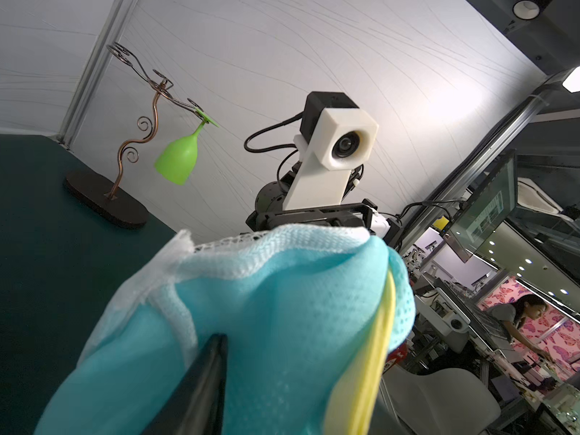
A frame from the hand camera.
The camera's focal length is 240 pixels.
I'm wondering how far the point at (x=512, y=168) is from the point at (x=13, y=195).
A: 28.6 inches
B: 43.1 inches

B

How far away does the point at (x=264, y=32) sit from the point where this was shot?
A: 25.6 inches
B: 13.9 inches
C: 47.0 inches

A

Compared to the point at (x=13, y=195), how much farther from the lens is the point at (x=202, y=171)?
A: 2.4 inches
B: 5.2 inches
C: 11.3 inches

C

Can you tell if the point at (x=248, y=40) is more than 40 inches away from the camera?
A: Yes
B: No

B

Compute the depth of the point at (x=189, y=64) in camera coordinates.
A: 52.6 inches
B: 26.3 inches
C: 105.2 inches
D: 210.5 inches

B

